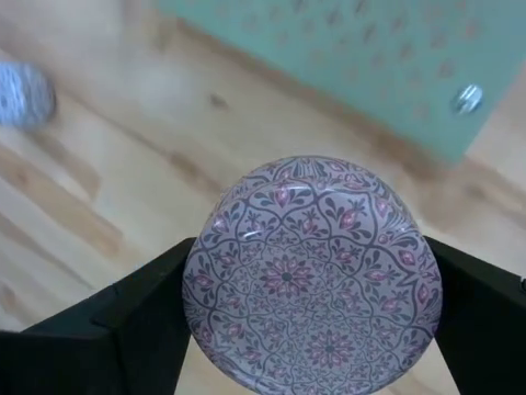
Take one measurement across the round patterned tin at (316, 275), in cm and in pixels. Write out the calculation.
Physical size ≈ 5.9 cm
Endpoints: (184, 275), (439, 275)
Apparent size = 439 - 184 = 255 px
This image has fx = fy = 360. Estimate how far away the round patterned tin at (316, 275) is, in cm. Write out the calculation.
Distance = focal length · physical size / apparent size = 360 · 5.9 / 255 = 8.3 cm
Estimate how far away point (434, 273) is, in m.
0.078
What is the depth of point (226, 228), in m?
0.079
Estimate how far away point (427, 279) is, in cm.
7.8
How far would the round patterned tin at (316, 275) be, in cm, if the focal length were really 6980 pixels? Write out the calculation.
Distance = focal length · physical size / apparent size = 6980 · 5.9 / 255 = 161.5 cm
